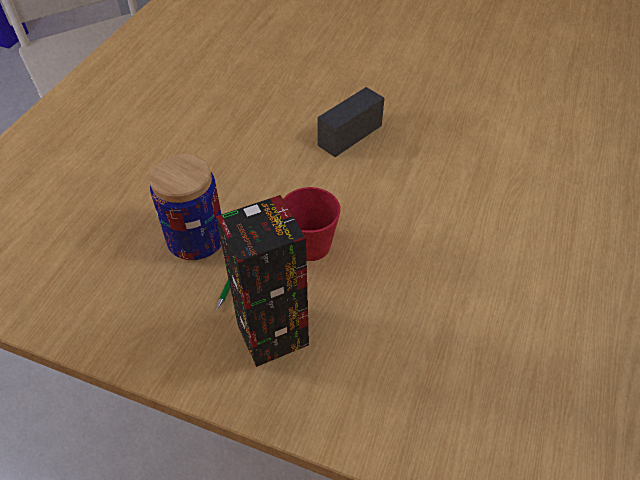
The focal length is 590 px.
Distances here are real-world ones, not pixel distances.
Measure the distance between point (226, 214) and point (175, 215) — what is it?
17.5 centimetres

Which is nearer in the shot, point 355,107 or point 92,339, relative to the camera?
point 92,339

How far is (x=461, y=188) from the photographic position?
916 mm

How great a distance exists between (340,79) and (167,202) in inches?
19.36

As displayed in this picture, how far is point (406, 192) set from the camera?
35.84 inches

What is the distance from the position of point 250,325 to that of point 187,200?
0.189 metres

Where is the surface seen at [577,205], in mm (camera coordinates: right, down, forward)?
(388, -52, 893)

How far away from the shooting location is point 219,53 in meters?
1.150

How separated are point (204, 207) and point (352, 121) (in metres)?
0.306

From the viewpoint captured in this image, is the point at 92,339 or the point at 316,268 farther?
the point at 316,268

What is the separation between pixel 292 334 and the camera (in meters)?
0.703

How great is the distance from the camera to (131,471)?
60.61 inches

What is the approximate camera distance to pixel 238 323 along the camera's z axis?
0.741 m

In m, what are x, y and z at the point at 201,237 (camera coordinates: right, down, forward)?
(-0.158, -0.003, 0.789)

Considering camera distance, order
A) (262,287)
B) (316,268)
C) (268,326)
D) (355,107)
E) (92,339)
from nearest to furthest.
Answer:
(262,287)
(268,326)
(92,339)
(316,268)
(355,107)

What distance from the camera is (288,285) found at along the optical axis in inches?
24.61

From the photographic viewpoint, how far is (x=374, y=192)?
2.987 ft

